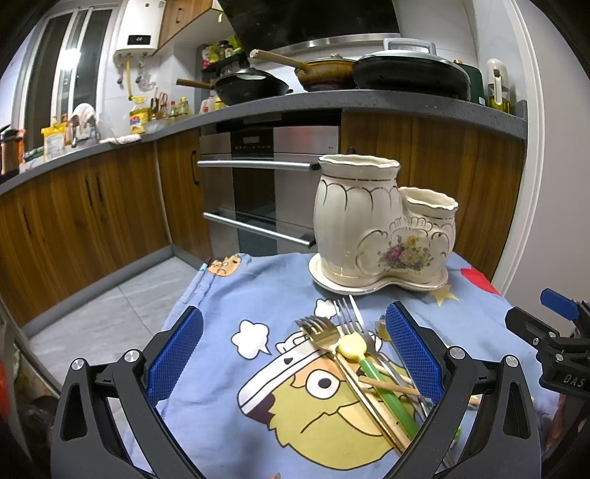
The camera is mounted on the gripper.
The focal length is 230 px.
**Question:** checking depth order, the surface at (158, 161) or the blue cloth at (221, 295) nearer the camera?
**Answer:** the blue cloth at (221, 295)

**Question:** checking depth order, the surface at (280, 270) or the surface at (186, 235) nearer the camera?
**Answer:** the surface at (280, 270)

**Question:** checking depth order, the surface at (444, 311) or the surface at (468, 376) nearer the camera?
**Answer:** the surface at (468, 376)

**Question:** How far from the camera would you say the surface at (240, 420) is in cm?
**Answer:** 12.3 centimetres

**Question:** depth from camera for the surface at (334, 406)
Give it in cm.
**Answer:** 13.7 centimetres

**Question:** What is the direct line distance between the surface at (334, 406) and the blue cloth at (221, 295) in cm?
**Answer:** 16.8 centimetres

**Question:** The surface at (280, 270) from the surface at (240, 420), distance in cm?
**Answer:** 19.7 centimetres

